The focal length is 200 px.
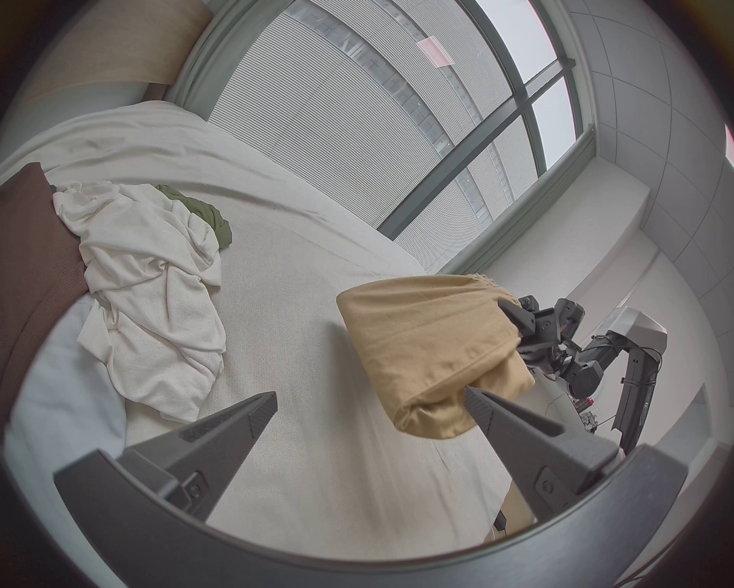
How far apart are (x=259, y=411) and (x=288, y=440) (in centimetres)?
15.0

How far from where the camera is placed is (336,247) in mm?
582

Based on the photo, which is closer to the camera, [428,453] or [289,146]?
[428,453]

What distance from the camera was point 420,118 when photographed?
95.8 cm

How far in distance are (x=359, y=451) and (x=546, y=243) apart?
91.92 inches

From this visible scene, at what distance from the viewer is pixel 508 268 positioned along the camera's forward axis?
1736 mm

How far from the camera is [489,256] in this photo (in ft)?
5.70

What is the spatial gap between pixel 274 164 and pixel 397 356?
0.95 meters

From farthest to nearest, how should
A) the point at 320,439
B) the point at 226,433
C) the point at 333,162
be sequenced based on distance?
the point at 333,162 > the point at 320,439 > the point at 226,433

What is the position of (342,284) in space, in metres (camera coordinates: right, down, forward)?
(-0.058, -0.024, 0.466)

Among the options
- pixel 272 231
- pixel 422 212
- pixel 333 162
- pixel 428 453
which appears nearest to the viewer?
pixel 428 453

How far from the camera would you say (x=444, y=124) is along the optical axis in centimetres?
101.4

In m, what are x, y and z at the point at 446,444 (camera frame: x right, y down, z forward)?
(0.161, 0.302, 0.324)

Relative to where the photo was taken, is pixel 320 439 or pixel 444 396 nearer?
pixel 444 396

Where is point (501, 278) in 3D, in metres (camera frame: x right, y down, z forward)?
(1.364, -0.166, 1.767)

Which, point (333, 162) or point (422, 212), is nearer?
point (333, 162)

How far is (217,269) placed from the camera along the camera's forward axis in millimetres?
229

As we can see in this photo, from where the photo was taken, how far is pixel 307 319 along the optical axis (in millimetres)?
318

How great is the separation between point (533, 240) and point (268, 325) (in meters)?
2.35

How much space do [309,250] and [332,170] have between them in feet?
2.85

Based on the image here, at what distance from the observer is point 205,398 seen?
0.442 ft

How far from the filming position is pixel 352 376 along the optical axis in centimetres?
30.4

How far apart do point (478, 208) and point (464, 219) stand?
16.0cm
